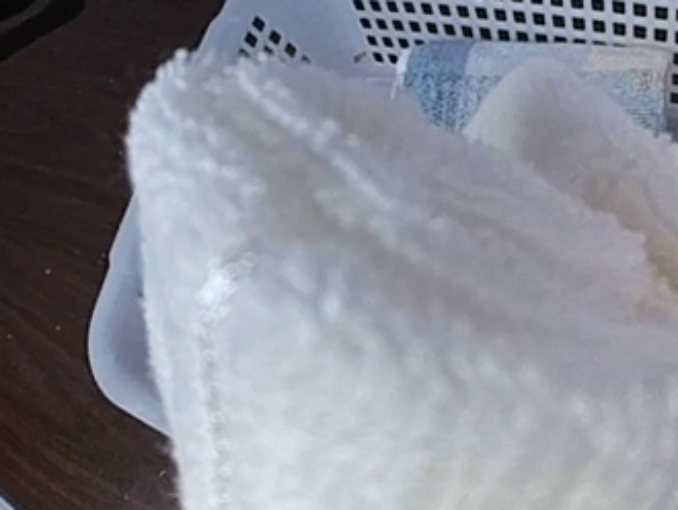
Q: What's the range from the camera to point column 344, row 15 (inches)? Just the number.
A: 14.8
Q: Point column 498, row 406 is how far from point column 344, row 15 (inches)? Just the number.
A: 14.1
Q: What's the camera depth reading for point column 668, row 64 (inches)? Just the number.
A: 11.3
